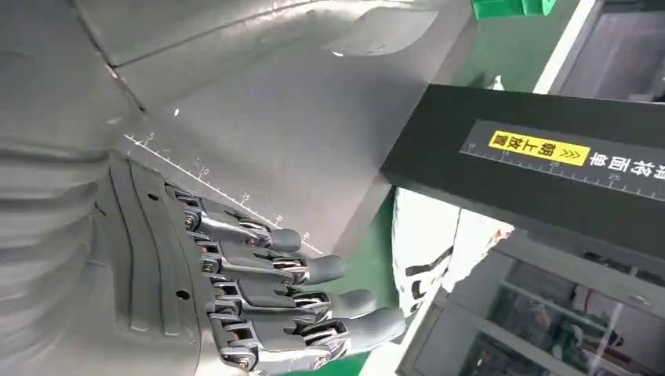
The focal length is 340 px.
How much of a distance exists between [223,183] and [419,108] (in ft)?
0.941

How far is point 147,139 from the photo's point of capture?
0.248 metres

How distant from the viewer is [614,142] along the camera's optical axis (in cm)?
31.3

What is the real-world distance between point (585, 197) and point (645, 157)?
5.9cm

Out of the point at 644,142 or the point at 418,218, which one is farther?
the point at 418,218

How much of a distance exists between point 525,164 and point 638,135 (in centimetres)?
9.3

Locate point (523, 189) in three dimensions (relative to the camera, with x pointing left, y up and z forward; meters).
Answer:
(-0.191, 0.001, 0.340)

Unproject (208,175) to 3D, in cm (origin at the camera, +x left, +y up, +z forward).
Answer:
(10.6, 1.3, 28.9)

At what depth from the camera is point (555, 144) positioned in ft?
1.121

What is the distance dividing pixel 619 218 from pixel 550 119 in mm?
123

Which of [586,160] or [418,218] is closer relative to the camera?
[586,160]

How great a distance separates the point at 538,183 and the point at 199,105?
0.321 m

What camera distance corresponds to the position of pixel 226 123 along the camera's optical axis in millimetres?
285

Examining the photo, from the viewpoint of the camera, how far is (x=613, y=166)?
305mm

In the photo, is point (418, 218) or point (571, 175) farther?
point (418, 218)

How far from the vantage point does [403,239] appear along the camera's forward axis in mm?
542

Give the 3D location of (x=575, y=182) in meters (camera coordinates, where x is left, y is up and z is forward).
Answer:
(-0.228, 0.007, 0.316)

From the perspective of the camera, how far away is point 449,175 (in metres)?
0.392

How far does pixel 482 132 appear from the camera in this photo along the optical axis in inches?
15.46

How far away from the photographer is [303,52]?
317mm

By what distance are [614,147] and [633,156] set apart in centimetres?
1.6
